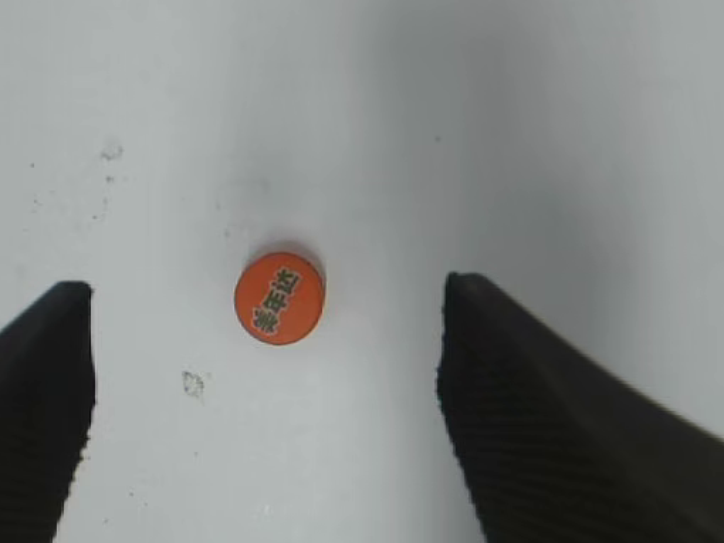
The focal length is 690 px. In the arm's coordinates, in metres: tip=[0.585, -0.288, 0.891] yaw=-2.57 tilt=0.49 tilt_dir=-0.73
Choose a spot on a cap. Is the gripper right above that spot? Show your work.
Cap: at (278, 296)
Spot straight below the gripper: (307, 282)
Gap right in the picture ≈ -0.009 m
Gap up in the picture ≈ -0.003 m
Picture right, in the arm's axes = (cos(yaw), sin(yaw)) = (cos(-2.57), sin(-2.57)) = (-0.841, -0.541)
Picture up, in the arm's axes = (-sin(yaw), cos(yaw)) = (0.541, -0.841)
Move = gap right · picture right + gap up · picture up = -0.009 · (-0.841, -0.541) + (-0.003) · (0.541, -0.841) = (0.006, 0.007) m
Target = tip + move = (0.585, -0.288) + (0.006, 0.007) = (0.591, -0.281) m
Length of the move = √(0.006² + 0.007²) = 0.009 m
Lined up (within 0.02 m)? 0.009 < 0.02, so yes
